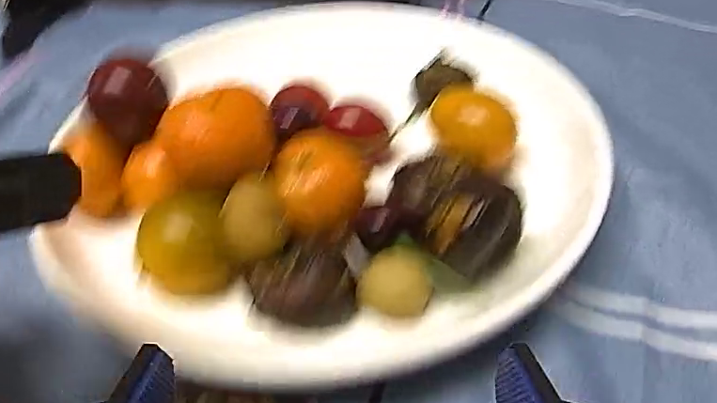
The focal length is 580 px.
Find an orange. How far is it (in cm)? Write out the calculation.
Location: (216, 135)
Edges: (170, 160), (269, 111)
Span in pixels = sqrt((269 - 170)^2 + (160 - 111)^2) = 110 px
Real span: about 4.1 cm
Distance from the camera = focal length * real span / span in pixels = 580 * 4.1 / 110 = 21.6 cm
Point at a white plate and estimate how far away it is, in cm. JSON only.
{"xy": [367, 54], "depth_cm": 33.2}
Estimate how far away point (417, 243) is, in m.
0.196
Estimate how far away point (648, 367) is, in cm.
17.9
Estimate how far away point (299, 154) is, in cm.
22.5
